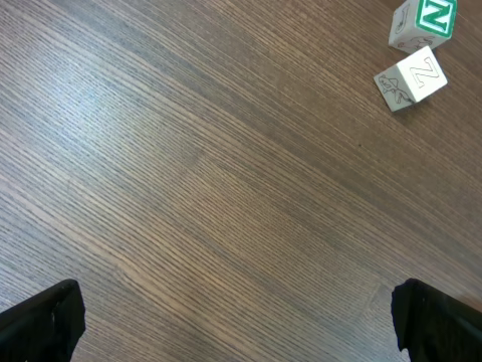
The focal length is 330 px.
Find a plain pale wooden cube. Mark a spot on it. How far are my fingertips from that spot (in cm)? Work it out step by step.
Where the fingertips would meet: pixel (241, 297), depth ~ 9.5 cm
Plain pale wooden cube: pixel (414, 78), depth ~ 22.5 cm
Ahead = object depth - fingertip depth = 22.5 - 9.5 = 13.0 cm
Right of the fingertips ~ 11.9 cm
Down from the fingertips ~ -10.5 cm
Distance = sqrt(ahead**2 + right**2 + down**2) = sqrt(13.0**2 + 11.9**2 + (-10.5)**2) = 20.5 cm
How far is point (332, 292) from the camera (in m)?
0.238
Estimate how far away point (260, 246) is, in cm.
23.1
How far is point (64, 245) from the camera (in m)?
0.207
